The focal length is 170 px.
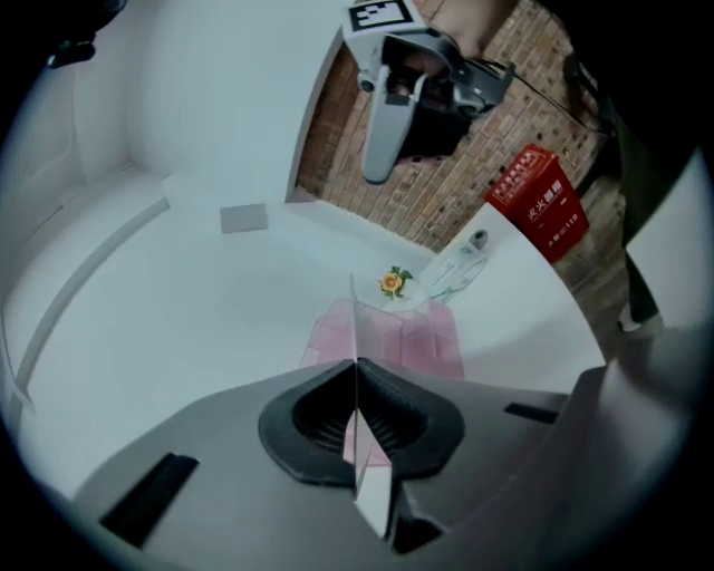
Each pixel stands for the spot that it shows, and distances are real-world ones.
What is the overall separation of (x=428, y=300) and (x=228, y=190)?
3.135 ft

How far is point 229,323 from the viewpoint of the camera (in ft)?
1.516

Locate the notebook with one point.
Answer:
[373, 501]

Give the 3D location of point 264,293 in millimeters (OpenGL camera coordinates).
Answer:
(-333, -45, -580)

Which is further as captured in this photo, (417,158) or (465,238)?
(465,238)

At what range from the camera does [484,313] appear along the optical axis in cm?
27.8

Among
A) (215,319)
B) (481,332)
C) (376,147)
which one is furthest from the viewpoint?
(215,319)

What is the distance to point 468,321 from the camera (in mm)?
311

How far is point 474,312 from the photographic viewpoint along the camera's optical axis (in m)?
0.302

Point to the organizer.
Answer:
[420,339]

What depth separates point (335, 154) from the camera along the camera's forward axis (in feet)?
2.158

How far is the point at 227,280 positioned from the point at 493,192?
1161 mm

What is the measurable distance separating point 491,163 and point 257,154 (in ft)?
3.317

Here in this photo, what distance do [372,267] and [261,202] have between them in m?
0.608

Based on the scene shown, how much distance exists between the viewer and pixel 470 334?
29.2cm

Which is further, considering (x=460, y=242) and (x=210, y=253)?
(x=210, y=253)

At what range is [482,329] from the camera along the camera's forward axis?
0.269 meters

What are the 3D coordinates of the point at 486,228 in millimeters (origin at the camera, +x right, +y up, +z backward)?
(330, 134, -347)

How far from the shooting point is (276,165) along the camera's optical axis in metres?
0.593
